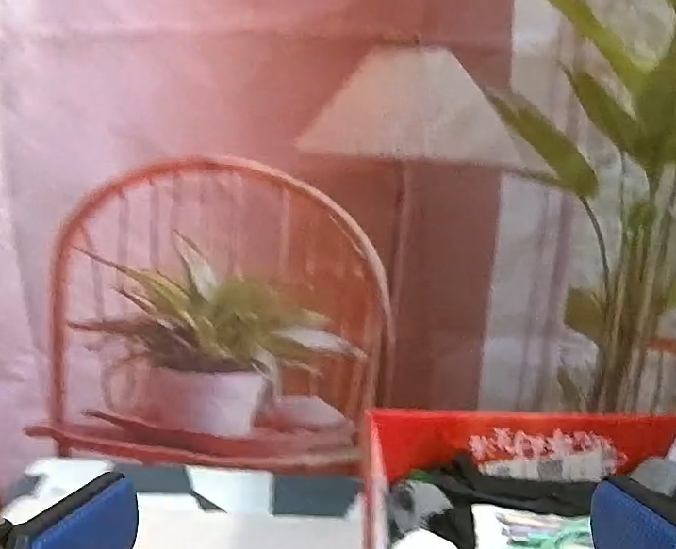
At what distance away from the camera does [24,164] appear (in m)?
0.730

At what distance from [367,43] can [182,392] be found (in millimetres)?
443

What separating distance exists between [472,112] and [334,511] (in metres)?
0.423

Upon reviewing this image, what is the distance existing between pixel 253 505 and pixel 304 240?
28.0cm

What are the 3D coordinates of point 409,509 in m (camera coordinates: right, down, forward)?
(0.053, 0.175, 0.500)

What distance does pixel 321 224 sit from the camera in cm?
74.5

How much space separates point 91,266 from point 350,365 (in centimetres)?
31.4

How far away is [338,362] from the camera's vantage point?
0.789 metres

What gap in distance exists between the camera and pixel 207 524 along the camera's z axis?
609 millimetres

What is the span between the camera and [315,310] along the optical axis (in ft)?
2.531

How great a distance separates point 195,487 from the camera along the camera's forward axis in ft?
2.213

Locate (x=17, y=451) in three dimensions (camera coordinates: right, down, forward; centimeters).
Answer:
(-42.2, 22.7, 83.4)

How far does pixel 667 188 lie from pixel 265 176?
44.2 cm

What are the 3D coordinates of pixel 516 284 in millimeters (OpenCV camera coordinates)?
(196, 11, 758)

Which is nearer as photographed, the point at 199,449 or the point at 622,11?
the point at 622,11

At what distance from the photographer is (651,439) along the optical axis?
0.563 meters

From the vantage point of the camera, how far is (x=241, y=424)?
0.813 meters

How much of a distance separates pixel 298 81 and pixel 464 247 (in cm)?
24.8

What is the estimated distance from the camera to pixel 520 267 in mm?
752
